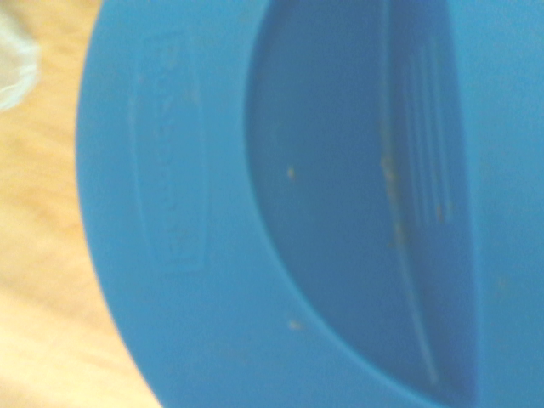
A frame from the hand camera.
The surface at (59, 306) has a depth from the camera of 0.376 metres.
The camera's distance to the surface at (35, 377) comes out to 0.376 metres.
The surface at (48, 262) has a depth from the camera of 0.376 metres.
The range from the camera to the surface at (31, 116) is 0.375 metres.
